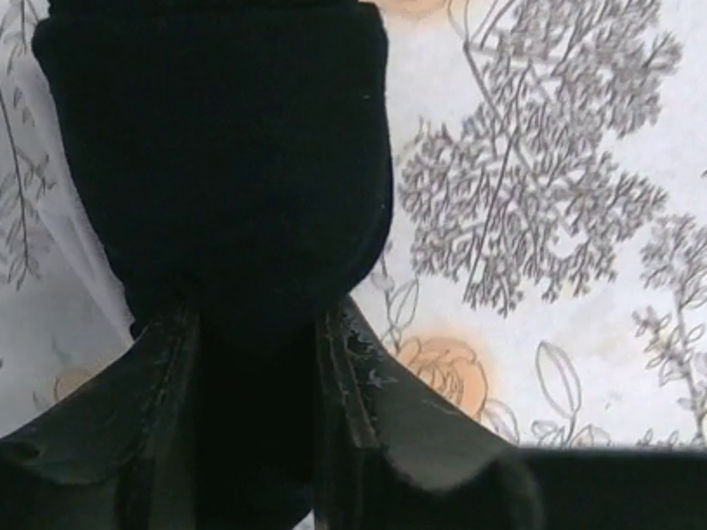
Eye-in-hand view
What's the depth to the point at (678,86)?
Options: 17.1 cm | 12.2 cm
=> 17.1 cm
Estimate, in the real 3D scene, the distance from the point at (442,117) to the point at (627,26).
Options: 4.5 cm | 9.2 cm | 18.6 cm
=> 4.5 cm
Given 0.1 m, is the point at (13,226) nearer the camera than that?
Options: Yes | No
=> No
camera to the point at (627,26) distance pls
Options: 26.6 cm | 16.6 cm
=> 16.6 cm
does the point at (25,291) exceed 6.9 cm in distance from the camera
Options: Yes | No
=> Yes
